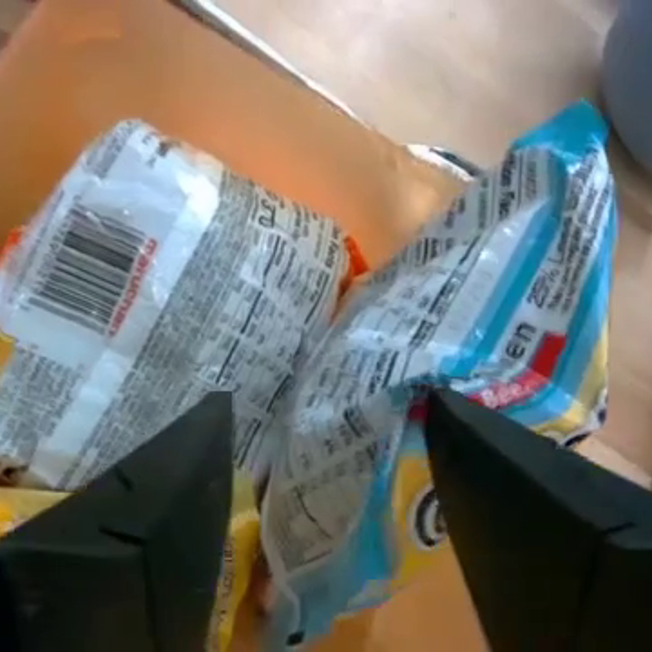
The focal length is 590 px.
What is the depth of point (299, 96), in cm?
18.3
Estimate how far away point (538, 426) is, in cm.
11.4
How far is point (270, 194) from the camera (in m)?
0.190
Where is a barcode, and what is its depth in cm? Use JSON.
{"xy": [86, 274], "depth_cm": 15.8}
